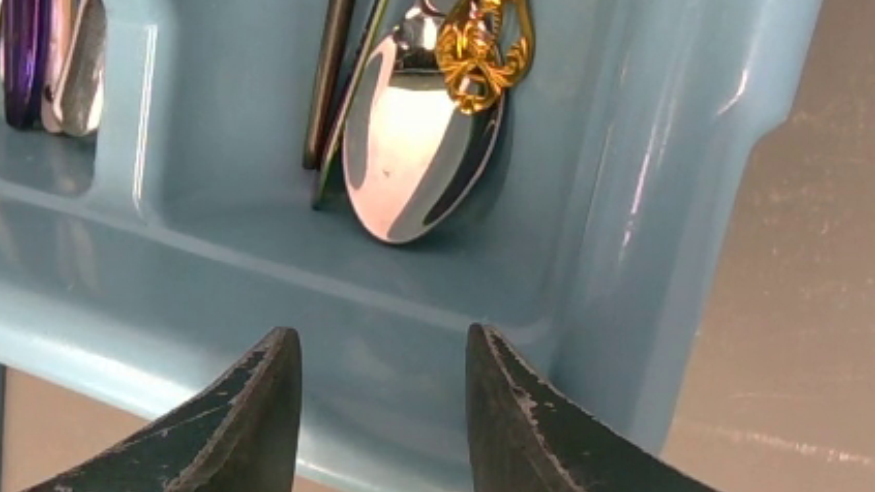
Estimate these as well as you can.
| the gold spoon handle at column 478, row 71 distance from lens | 21 cm |
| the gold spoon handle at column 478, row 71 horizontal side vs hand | right |
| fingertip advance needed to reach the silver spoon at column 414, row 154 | 7 cm |
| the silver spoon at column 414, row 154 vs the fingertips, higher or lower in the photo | higher |
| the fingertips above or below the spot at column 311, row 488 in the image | above |
